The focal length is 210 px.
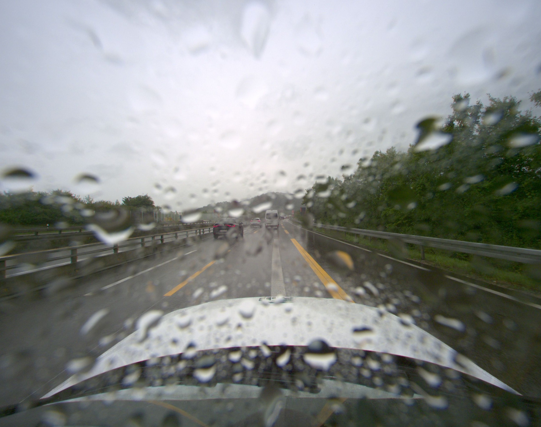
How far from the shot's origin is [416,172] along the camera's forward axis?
43.4ft

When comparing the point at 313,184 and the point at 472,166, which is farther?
the point at 313,184

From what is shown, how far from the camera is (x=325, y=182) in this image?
43.7 metres

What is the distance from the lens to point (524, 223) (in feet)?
25.4

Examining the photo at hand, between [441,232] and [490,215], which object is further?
[441,232]

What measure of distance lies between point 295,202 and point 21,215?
191ft

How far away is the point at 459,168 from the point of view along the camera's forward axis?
1023cm

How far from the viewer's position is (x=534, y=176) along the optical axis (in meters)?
8.41

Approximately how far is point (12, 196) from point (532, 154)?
176ft

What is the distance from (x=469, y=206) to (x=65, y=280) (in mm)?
14777

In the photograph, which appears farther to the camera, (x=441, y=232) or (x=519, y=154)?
(x=441, y=232)

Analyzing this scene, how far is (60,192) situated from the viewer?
47139 millimetres

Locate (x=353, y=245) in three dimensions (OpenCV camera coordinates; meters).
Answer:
(4.34, 1.66, 11.04)

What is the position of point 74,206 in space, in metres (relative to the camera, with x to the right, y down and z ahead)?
(-39.59, -1.31, 43.72)

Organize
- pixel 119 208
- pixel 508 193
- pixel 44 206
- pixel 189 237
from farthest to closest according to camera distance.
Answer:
pixel 119 208
pixel 44 206
pixel 189 237
pixel 508 193

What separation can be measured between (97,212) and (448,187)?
190ft

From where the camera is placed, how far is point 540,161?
6.80 metres

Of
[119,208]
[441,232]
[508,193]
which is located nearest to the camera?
[508,193]

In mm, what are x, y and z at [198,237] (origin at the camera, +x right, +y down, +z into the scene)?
(-5000, 1675, 14879)

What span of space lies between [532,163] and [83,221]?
57693mm

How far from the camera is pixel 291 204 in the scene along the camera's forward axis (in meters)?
68.9

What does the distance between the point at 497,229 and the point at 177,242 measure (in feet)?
47.1

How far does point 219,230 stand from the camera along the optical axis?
1494cm
